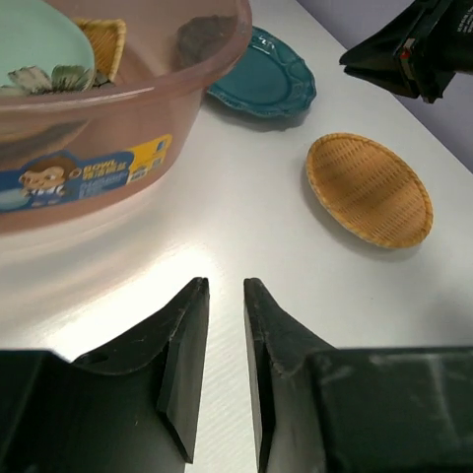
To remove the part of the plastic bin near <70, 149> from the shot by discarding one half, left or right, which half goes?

left

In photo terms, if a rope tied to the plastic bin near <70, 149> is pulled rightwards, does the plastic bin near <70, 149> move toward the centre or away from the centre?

toward the centre

